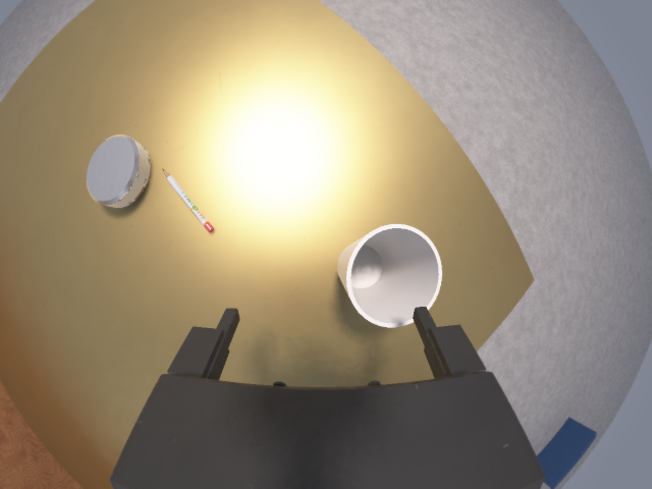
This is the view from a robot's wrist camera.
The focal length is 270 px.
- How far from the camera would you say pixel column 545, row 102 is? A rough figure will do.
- Its depth is about 114 cm.
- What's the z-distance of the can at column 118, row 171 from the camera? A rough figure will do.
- Depth: 22 cm.
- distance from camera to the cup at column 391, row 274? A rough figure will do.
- It's 27 cm away.
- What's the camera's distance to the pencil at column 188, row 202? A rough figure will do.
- 26 cm, roughly.
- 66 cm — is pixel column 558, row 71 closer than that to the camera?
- Nope.
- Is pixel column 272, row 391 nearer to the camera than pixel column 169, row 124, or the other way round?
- Pixel column 272, row 391 is nearer.
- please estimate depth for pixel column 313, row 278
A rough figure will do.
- 28 cm, roughly.
